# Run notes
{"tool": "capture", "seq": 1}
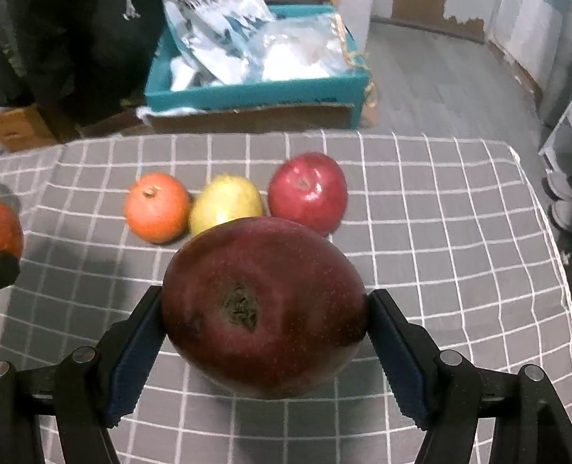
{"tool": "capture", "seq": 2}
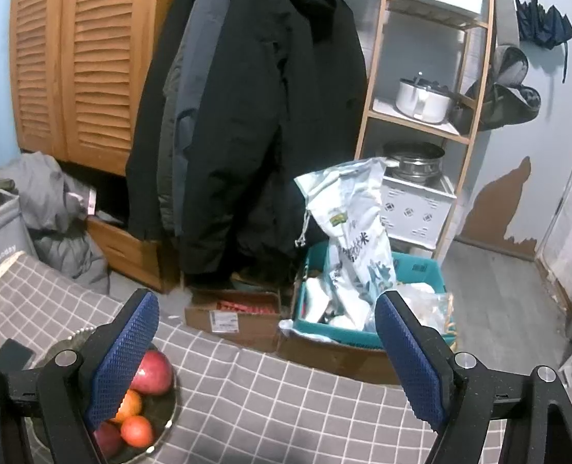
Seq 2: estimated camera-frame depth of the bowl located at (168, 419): 34 cm
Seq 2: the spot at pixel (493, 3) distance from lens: 51 cm
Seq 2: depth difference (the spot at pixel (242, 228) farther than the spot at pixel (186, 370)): 32 cm
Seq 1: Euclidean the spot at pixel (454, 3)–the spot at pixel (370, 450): 177 cm
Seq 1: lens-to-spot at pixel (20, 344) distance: 21 cm
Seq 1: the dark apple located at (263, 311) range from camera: 9 cm
